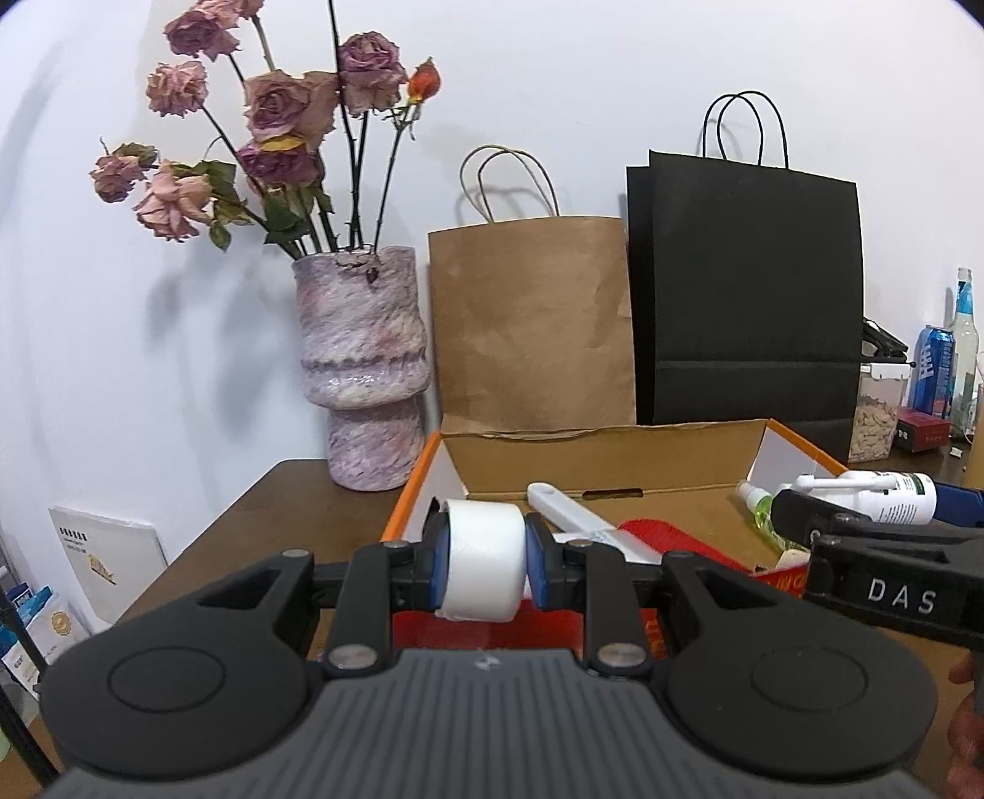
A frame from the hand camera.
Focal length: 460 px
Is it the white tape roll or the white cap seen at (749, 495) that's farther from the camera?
In terms of distance to the camera, between the white tape roll and the white cap seen at (749, 495) the larger belongs to the white cap.

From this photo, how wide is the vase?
The estimated width of the vase is 12.6 cm.

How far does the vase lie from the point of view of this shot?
From where the picture was taken, the vase is about 40.9 cm away.

